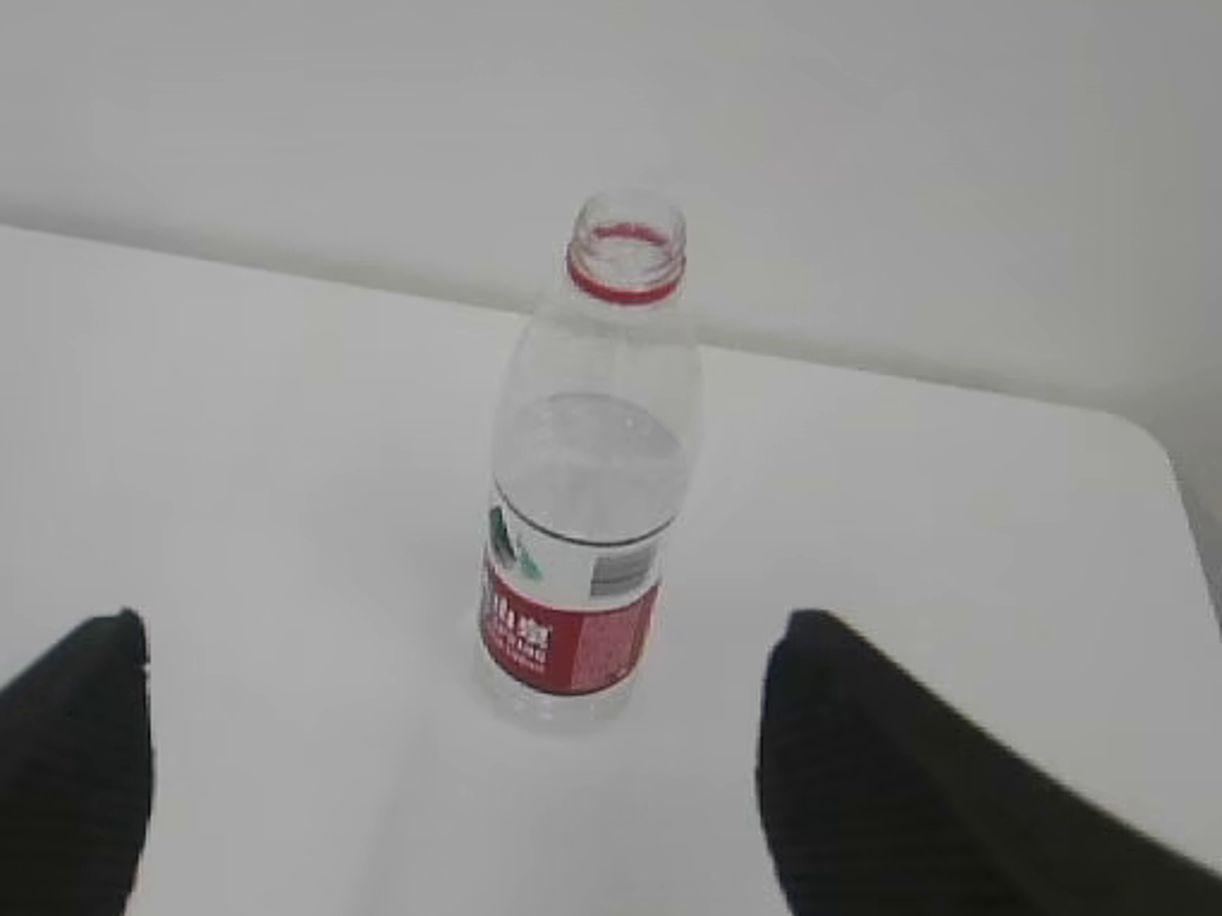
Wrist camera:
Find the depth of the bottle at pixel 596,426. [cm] 33.6 cm
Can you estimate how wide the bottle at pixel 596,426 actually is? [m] 0.061 m
